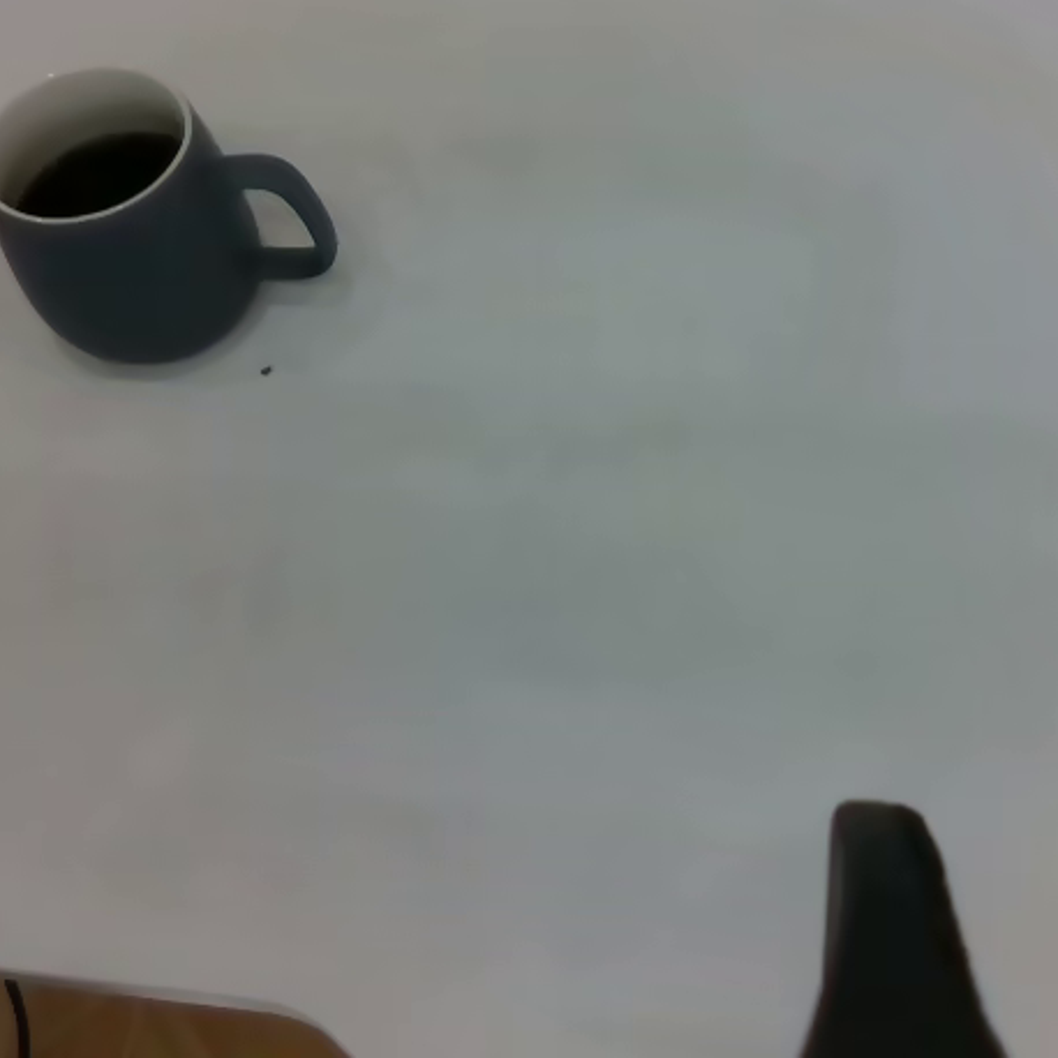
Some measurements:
**Question:** Before the grasp: does the cup at (142, 278) fit within a 8.4 in grip aperture?
**Answer:** yep

